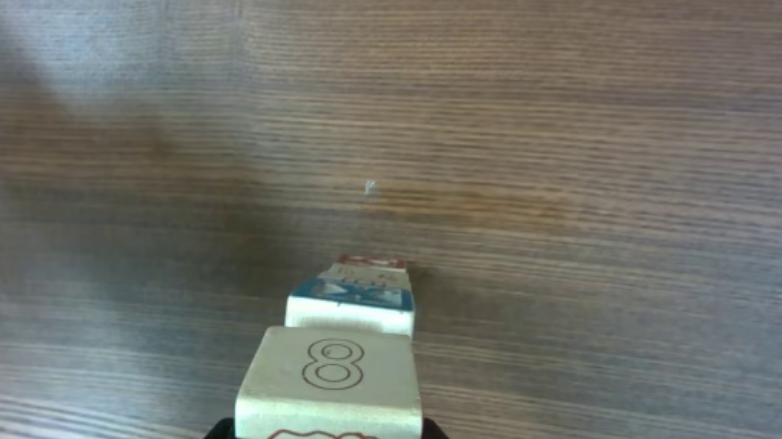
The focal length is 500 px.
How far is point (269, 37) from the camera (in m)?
0.228
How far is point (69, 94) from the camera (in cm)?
24.6
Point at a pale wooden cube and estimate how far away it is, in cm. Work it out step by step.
Position in the image: (329, 398)
Endpoints: (235, 432), (420, 432)
Apparent span = 420 - 235 = 185 px
True span ≈ 3.1 cm
Depth = focal length * true span / apparent span = 500 * 3.1 / 185 = 8.4 cm
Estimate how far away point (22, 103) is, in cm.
25.0
